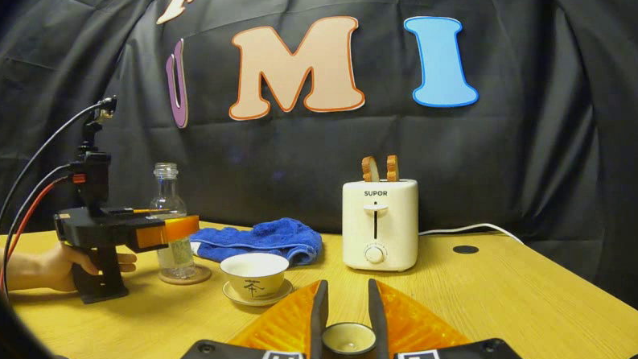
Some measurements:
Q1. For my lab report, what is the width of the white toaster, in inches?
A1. About 5.0 in

